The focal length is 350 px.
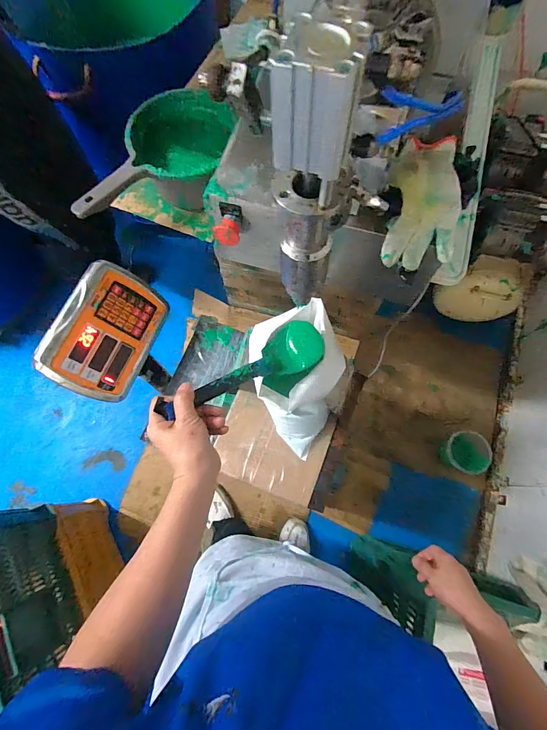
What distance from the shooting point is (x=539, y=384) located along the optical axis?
1165 millimetres

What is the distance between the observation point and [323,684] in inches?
8.80

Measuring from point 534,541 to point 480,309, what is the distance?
0.725 metres

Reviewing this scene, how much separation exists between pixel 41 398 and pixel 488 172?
174.6 cm

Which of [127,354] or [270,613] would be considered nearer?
[270,613]

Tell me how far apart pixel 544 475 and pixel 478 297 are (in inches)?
23.37

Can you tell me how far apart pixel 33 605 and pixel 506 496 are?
1.322 meters

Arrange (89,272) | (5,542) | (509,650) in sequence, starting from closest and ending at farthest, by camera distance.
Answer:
(509,650) < (89,272) < (5,542)

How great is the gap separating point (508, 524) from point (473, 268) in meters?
0.828

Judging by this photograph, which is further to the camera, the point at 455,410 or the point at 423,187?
the point at 455,410

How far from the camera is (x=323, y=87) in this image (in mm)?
161

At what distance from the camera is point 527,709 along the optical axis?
34.6 cm

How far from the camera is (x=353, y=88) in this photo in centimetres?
16.3

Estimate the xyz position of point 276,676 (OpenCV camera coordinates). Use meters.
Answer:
(0.002, 0.202, 0.225)

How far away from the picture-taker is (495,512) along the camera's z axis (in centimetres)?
115.0

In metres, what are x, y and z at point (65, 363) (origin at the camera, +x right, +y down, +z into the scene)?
(-0.369, -0.003, 0.613)

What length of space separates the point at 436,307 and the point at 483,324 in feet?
0.544

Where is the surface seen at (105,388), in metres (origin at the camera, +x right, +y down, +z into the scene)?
(-0.318, 0.044, 0.655)

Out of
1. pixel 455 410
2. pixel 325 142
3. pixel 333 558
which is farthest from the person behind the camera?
pixel 455 410

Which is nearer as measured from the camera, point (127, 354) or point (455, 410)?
point (127, 354)

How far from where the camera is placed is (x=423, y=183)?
41.1 centimetres

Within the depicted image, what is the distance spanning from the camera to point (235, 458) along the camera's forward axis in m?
0.728

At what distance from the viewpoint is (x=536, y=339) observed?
4.128 ft
